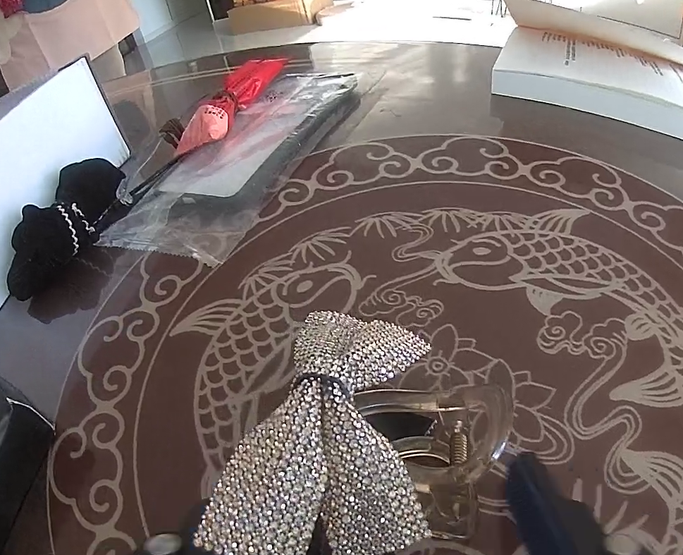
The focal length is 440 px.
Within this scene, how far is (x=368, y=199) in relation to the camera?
21.7cm

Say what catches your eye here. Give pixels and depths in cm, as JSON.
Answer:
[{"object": "rhinestone bow hair clip", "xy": [332, 448], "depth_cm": 8.2}, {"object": "white open box", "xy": [620, 81], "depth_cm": 23.4}]

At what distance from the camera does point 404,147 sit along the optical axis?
0.245m

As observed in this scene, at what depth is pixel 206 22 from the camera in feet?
10.634

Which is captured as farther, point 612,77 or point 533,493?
point 612,77

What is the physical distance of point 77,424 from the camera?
160 millimetres

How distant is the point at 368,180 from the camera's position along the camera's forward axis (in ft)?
0.746

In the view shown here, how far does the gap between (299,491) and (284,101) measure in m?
0.276

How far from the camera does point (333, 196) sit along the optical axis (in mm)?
224

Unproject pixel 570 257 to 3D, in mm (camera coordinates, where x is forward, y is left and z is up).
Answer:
(169, -98, 11)

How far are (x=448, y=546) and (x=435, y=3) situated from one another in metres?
2.890

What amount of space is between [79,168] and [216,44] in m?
2.993

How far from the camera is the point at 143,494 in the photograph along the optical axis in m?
0.134

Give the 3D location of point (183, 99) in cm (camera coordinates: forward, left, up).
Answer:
(39.6, 16.2, 18.5)

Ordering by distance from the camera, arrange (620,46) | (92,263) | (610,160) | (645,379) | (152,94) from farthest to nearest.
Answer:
(152,94) → (620,46) → (92,263) → (610,160) → (645,379)

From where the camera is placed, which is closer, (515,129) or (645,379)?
(645,379)

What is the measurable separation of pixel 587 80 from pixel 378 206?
180 millimetres

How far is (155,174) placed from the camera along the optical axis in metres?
0.275
